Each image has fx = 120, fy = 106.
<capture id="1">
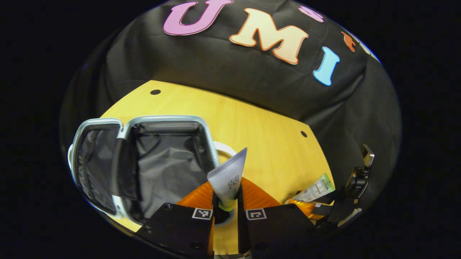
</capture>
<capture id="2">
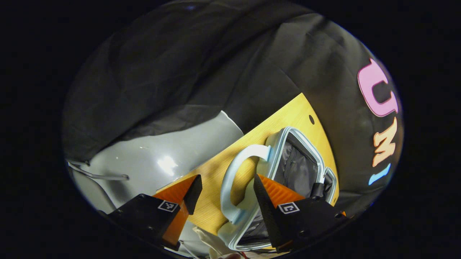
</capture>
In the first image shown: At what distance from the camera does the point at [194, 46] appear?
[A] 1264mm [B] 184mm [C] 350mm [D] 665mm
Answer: C
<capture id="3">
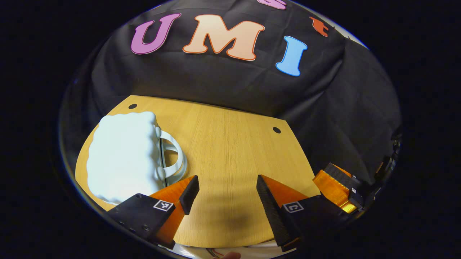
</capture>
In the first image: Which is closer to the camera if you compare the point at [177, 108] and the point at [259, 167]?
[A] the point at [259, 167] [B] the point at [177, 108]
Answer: A
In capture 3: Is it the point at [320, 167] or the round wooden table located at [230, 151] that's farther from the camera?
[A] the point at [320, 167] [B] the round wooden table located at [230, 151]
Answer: A
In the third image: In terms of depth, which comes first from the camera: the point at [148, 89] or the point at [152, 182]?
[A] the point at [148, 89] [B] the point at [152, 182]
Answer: B
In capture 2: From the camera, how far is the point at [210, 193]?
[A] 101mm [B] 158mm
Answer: B
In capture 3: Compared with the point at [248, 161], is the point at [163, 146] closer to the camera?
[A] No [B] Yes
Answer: B
